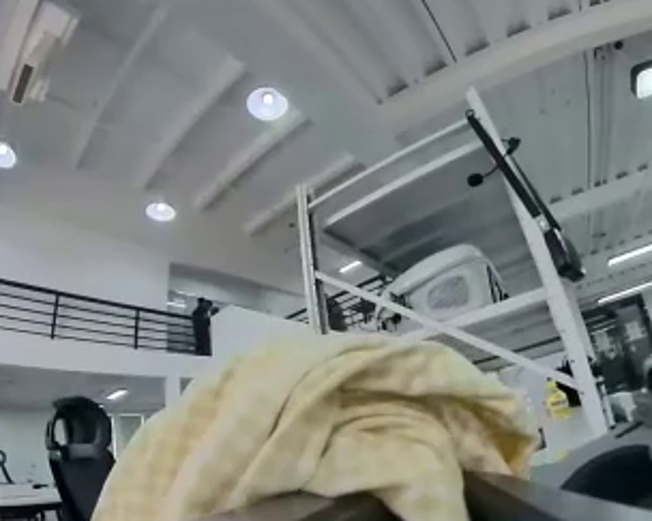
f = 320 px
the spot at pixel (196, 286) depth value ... 24.8 feet
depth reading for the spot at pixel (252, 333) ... 20.0 feet
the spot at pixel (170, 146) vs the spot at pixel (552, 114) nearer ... The spot at pixel (552, 114)
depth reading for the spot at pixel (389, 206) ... 3.2 feet
